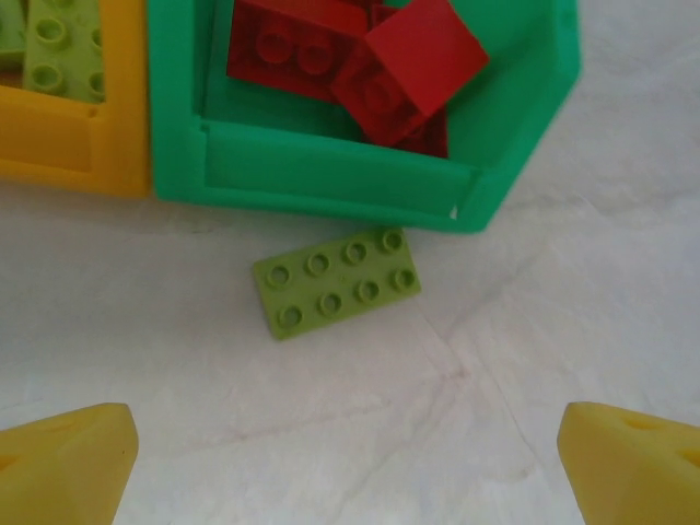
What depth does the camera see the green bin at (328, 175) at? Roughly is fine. 0.14 m.
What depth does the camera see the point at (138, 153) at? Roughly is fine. 0.12 m.
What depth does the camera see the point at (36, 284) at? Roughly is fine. 0.15 m.
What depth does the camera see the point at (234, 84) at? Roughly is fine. 0.17 m.
